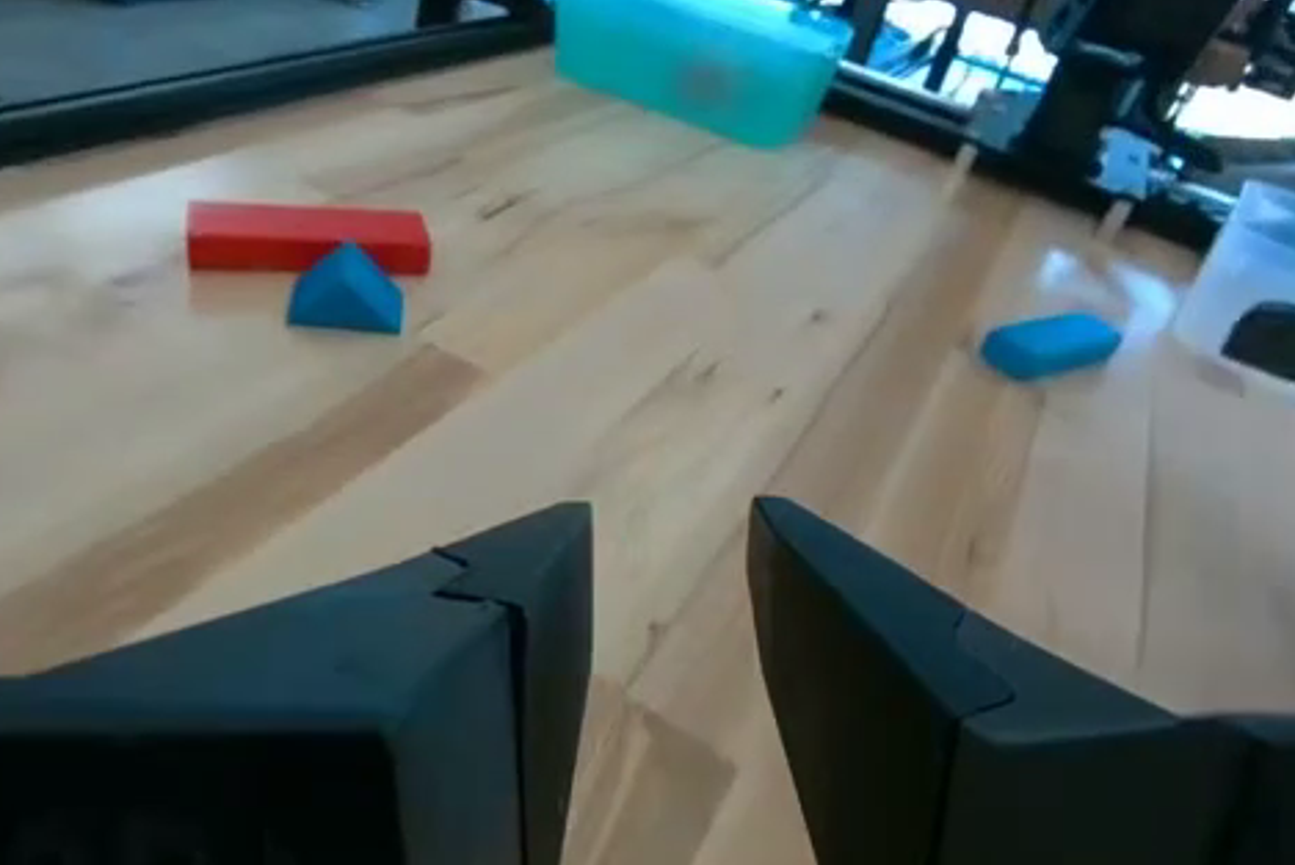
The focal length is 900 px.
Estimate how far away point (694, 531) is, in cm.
27.8
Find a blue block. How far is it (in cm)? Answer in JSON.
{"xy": [346, 297], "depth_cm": 32.1}
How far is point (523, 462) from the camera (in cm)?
28.7
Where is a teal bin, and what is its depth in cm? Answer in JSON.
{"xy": [677, 42], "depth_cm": 57.0}
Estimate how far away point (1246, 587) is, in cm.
31.2
